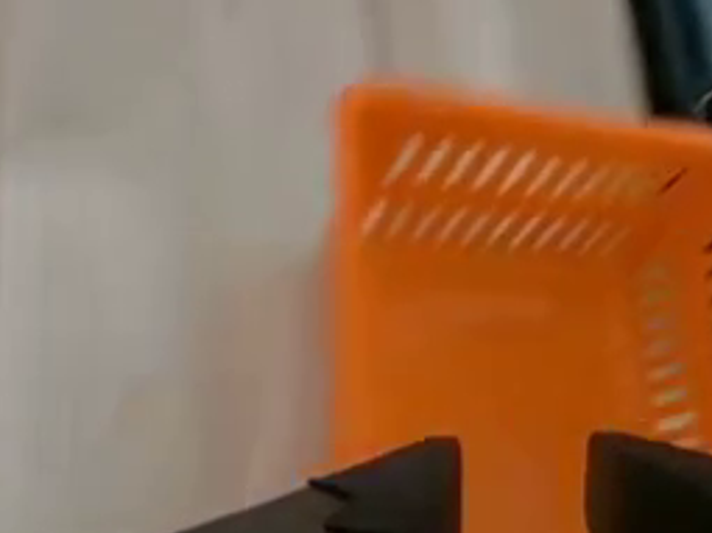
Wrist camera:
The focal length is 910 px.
Operator: Camera-to-surface at column 107, row 503 range?
Robot: ~208 millimetres
Operator: Estimate depth: the surface at column 104, row 397.
Robot: ~216 millimetres
Operator: Between the surface at column 545, row 48 and the surface at column 291, row 154, which is at greater depth?
Robot: the surface at column 545, row 48
Operator: Camera-to-surface at column 568, row 32 range?
Robot: ~317 millimetres
Operator: Can you tell if the surface at column 495, row 520 is more than 110 millimetres away from the camera? Write 1 for yes and 0 for no.
Robot: 1
Operator: I'd like the distance from the camera to the surface at column 593, row 246.
Robot: ~286 millimetres
